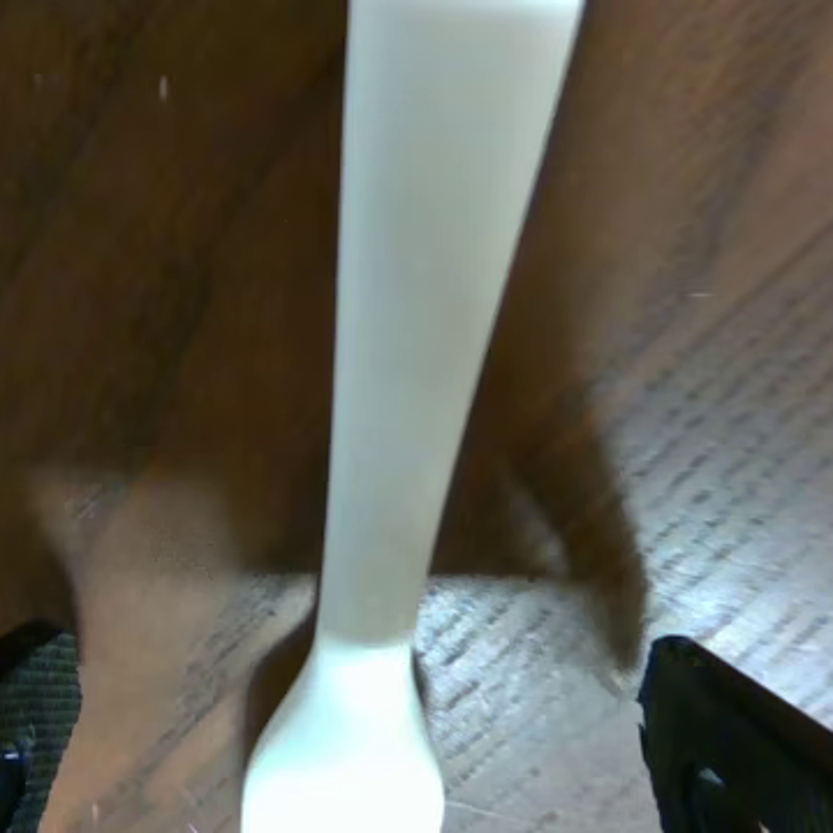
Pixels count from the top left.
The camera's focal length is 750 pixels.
remaining TCP advance to the white spoon?
10 mm
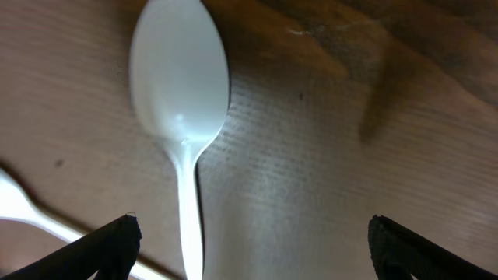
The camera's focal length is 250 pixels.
remaining TCP advance to the white spoon seen at column 19, row 210?
[a] 53 mm
[b] 32 mm
[c] 19 mm
[d] 11 mm
b
